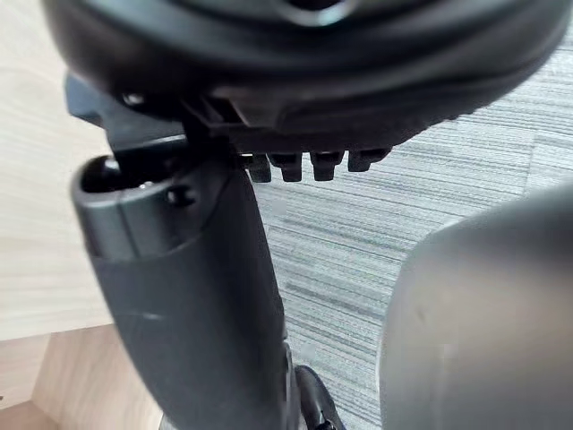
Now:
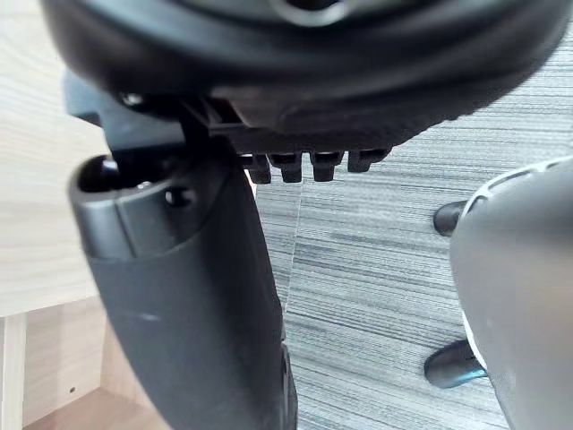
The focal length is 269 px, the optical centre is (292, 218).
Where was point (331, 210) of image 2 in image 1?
[287, 260]
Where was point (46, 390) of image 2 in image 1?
out of view
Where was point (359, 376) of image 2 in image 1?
out of view
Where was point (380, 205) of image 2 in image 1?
[332, 263]
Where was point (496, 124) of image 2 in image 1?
[446, 205]
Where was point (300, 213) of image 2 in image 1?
hidden
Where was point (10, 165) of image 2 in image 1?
out of view
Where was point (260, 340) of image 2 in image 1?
on the gripper
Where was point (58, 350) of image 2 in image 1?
out of view
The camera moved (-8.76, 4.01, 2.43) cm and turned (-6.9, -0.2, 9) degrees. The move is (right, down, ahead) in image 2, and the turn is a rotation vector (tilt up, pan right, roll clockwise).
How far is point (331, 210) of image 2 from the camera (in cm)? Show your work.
In image 1: (287, 260)
Lens distortion: small
With the camera's turn undone = (287, 260) rotated by (6.9, 0.2, -9) degrees = (292, 228)
Disparity in x = 292 - 331 = -39 px
Pixels from centre = 292 - 292 = 0 px
Depth = (focal length * move right - pixels from centre * move ahead) / disparity = (269 * (-8.76) - 0 * 2.43) / (-39) = (-2356.44 - 0) / (-39) = -2356.44 / (-39) = 60.4 cm
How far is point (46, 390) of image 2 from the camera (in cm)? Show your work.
In image 1: out of view, so can't triangulate
Depth by eye ≈ 56.8 cm
